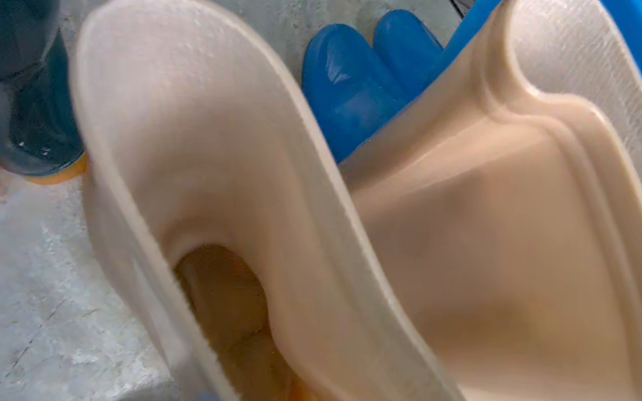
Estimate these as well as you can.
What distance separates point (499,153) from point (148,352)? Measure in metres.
0.271 metres

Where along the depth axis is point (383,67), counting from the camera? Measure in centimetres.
40.7 centimetres

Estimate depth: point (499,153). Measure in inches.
6.1 inches

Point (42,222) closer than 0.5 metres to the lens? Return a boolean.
true

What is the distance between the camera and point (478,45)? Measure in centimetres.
13.8 centimetres

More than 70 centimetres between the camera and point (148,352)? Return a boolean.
false

